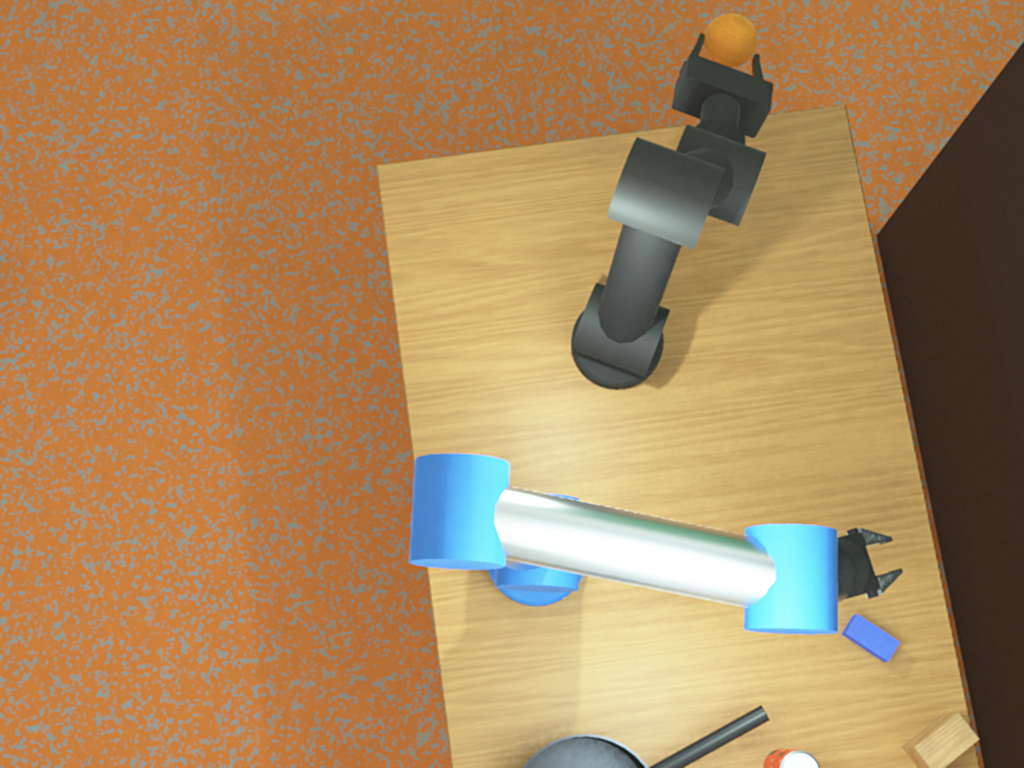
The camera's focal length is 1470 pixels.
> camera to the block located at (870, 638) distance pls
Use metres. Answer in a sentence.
The block located at (870, 638) is at a depth of 2.03 m.
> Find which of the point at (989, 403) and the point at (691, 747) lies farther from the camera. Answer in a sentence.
Between the point at (989, 403) and the point at (691, 747), the more distant from the lens is the point at (989, 403).
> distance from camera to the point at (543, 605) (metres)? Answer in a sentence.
The distance from the camera to the point at (543, 605) is 2.05 m.
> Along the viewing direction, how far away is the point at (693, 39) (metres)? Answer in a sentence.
Looking through the camera, the point at (693, 39) is about 3.07 m away.
